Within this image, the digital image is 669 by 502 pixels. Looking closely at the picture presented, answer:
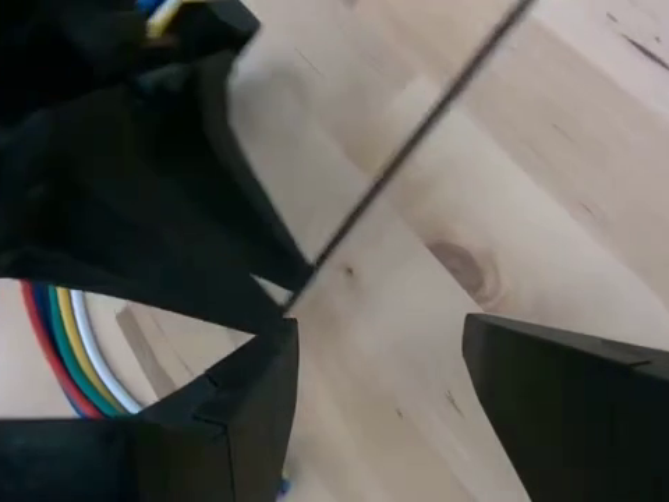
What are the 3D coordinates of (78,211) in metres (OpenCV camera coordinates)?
(-0.070, -0.011, 0.124)

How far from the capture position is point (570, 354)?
7.1 cm

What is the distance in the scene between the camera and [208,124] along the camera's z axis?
15.2cm

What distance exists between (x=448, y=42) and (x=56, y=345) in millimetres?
226

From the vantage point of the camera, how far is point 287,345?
9.3 centimetres

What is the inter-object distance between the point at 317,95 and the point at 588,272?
0.125 m

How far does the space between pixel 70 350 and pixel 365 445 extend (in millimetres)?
151

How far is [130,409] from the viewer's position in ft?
0.656

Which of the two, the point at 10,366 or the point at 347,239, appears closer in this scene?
the point at 347,239

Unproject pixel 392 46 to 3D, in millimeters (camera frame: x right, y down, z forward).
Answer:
(24, -83, 185)

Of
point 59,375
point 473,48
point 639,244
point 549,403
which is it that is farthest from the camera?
point 59,375

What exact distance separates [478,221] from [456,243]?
11 millimetres

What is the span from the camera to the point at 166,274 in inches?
5.33

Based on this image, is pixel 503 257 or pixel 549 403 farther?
pixel 503 257

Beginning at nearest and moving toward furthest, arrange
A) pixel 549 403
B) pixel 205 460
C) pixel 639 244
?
pixel 205 460, pixel 549 403, pixel 639 244

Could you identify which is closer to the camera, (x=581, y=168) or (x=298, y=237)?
(x=581, y=168)

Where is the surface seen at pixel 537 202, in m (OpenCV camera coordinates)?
(0.070, -0.017, 0.155)

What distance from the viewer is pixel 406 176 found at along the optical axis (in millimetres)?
174

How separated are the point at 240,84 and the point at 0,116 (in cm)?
12.2

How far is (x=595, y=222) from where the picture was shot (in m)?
0.148

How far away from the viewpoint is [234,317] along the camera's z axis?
0.476 feet

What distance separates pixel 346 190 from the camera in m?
0.181

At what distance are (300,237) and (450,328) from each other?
0.069 m
